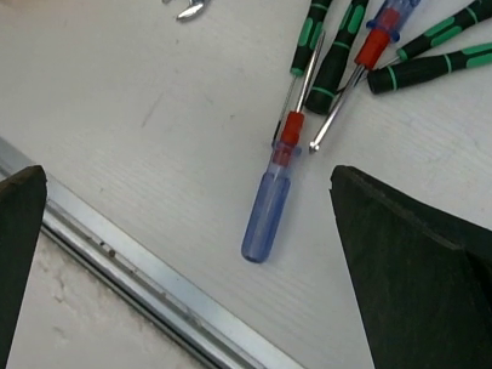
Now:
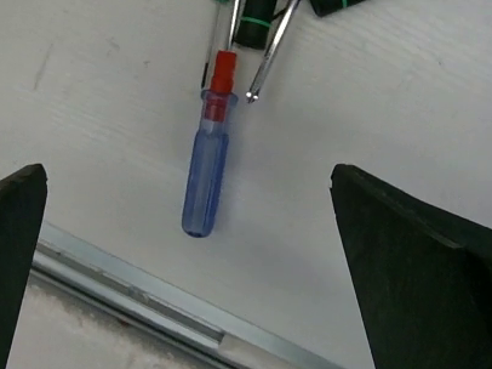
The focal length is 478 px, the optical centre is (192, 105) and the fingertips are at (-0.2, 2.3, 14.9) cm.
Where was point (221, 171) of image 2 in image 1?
[280, 208]
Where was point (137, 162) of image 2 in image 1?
[212, 194]
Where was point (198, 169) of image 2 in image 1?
[261, 203]
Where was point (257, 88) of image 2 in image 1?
[318, 141]
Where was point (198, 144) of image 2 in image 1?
[264, 183]
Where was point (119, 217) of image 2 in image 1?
[190, 241]
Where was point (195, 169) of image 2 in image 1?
[259, 203]
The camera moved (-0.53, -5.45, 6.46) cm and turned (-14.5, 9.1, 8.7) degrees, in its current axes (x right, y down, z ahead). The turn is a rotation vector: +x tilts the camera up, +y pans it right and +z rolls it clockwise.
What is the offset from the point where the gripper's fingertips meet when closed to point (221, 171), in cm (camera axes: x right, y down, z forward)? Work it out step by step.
In image 1: (280, 208)
Lens distortion: small
Corrected for the turn = (280, 208) rotated by (14.5, -9.1, -8.7) degrees = (207, 77)
Parallax in y = 77 - 171 = -94 px
Pixels from centre = 77 - 105 = -28 px
Depth = (focal length × move down - pixels from centre × move ahead) / parallax = (478 × (-5.45) - (-28) × 6.46) / (-94) = (-2605.1 - (-180.88)) / (-94) = -2424.22 / (-94) = 25.8 cm
Right of the camera = (x - centre x) × depth / focal length = (221 - 192) × 25.8 / 478 = 1.6 cm
Down from the camera = (y - centre y) × depth / focal length = (171 - 105) × 25.8 / 478 = 3.6 cm
From the fingertips = (right, down, depth) - fingertips = (1.6, 3.6, 25.8) - (-0.2, 2.3, 14.9) = (1.8, 1.3, 10.9) cm
Between the fingers? no
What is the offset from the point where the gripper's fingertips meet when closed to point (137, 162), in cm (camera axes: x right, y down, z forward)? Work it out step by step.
In image 1: (212, 194)
Lens distortion: small
Corrected for the turn = (212, 194) rotated by (14.5, -9.1, -8.7) degrees = (140, 74)
Parallax in y = 74 - 162 = -88 px
Pixels from centre = 74 - 105 = -31 px
Depth = (focal length × move down - pixels from centre × move ahead) / parallax = (478 × (-5.45) - (-31) × 6.46) / (-88) = (-2605.1 - (-200.26)) / (-88) = -2404.84 / (-88) = 27.3 cm
Right of the camera = (x - centre x) × depth / focal length = (137 - 192) × 27.3 / 478 = -3.1 cm
Down from the camera = (y - centre y) × depth / focal length = (162 - 105) × 27.3 / 478 = 3.3 cm
From the fingertips = (right, down, depth) - fingertips = (-3.1, 3.3, 27.3) - (-0.2, 2.3, 14.9) = (-2.9, 1.0, 12.4) cm
Between the fingers? no
